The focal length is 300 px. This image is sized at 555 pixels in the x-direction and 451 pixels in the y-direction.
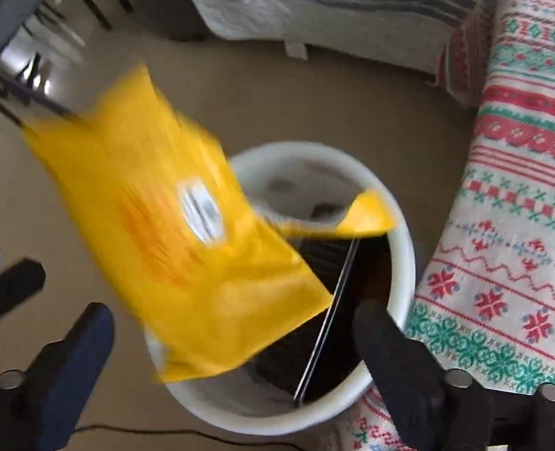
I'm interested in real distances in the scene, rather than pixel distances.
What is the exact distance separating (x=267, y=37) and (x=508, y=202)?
59.7cm

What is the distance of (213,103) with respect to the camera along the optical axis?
757 mm

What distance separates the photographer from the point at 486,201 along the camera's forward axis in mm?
173

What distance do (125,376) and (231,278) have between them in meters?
0.586

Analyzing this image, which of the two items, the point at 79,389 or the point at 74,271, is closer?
the point at 79,389

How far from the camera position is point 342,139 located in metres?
0.587

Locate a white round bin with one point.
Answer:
[400,266]

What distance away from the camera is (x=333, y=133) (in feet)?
1.966

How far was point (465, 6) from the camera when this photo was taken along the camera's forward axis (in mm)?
296

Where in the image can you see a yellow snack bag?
(177,227)

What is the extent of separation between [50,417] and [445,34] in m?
0.532

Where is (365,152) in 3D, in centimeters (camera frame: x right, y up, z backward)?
(16.2, 13.1, -56.2)

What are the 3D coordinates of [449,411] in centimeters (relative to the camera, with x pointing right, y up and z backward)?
(4.3, -4.5, -6.1)

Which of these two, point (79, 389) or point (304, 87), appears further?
point (304, 87)

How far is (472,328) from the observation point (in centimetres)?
15.4

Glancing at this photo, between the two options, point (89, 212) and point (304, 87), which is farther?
point (304, 87)

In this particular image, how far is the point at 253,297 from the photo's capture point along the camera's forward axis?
7.17 inches

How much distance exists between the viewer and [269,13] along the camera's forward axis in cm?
51.8

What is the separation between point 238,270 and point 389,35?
464 mm
